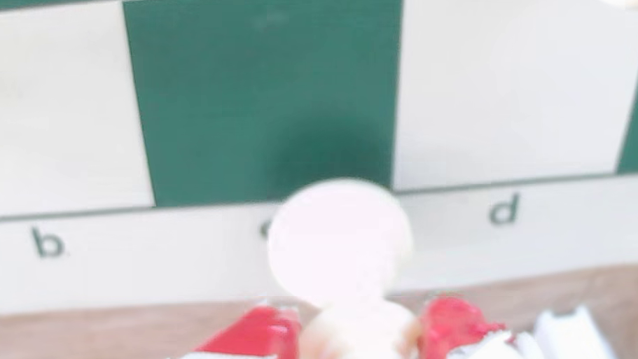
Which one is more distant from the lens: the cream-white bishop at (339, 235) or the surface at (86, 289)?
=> The surface at (86, 289).
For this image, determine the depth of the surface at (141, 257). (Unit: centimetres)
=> 14.0 cm.
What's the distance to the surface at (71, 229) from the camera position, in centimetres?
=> 13.5 cm.
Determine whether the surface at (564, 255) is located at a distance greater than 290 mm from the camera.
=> Nope.
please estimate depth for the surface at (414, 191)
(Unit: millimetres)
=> 136 mm.
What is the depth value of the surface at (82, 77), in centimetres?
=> 11.7 cm.
